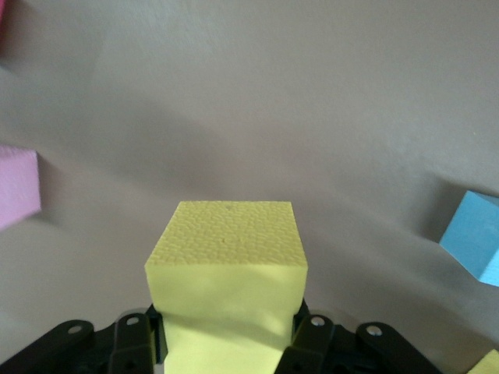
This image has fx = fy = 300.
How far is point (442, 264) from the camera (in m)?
0.31
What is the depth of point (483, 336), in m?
0.33
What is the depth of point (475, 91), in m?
0.25
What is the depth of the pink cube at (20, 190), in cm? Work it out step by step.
True span ≈ 6.8 cm
Opposite edges: (20, 149), (20, 220)
Span in pixels = 220 − 149 = 71 px
Depth = focal length × true span / span in pixels = 300 × 6.8 / 71 = 28.7 cm
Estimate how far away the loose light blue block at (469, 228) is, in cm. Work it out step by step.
True span ≈ 7.5 cm
Opposite edges: (469, 191), (469, 273)
Span in pixels = 273 − 191 = 82 px
Depth = focal length × true span / span in pixels = 300 × 7.5 / 82 = 27.4 cm
